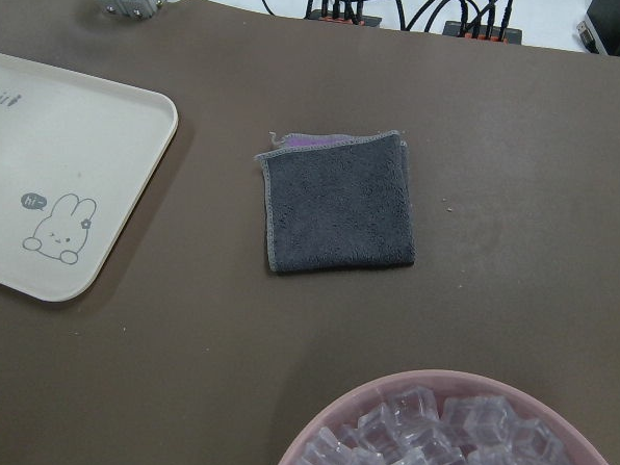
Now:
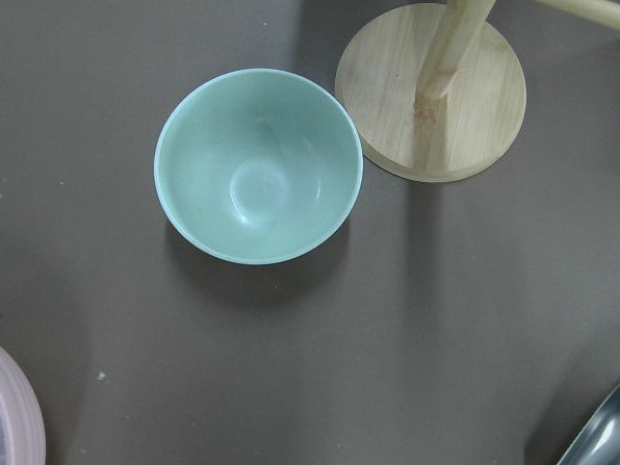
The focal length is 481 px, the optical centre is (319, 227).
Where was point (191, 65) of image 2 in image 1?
out of view
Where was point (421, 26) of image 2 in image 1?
out of view
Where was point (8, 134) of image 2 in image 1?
[462, 229]
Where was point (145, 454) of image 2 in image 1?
out of view
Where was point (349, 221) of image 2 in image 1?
out of view
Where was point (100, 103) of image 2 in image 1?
[548, 211]
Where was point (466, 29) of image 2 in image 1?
out of view
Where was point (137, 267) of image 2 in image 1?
[605, 379]
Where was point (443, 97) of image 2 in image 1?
out of view
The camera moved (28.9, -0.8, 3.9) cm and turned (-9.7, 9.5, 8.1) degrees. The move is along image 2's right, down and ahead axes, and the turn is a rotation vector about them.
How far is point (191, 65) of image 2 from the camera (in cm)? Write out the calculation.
Same point in image 1: out of view, so can't triangulate
Depth ≈ 38.9 cm
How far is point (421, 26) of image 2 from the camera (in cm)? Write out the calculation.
Same point in image 1: out of view, so can't triangulate
Depth ≈ 38.9 cm
